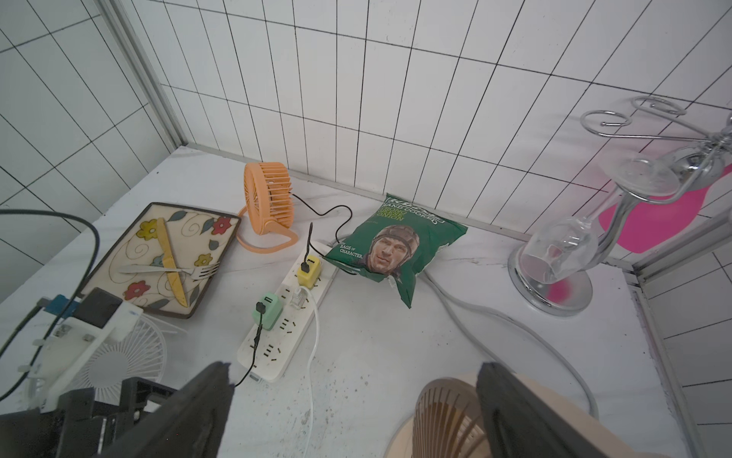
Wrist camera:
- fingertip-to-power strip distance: 355 millimeters
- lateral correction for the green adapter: left
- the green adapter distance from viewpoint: 399 millimeters
